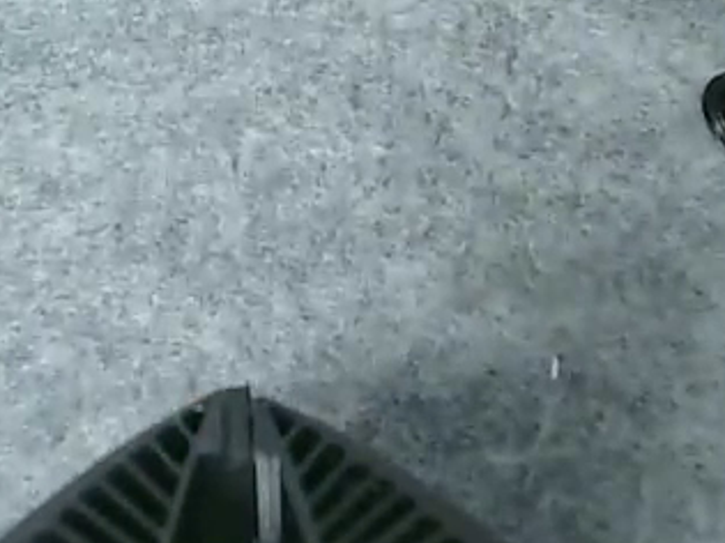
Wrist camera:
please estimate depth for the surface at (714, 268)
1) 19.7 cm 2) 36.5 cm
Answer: 1
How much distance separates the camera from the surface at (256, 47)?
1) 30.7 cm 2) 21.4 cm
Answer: 2
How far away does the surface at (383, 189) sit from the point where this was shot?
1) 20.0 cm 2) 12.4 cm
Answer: 1
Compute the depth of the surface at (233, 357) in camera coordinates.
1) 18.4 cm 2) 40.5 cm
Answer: 1
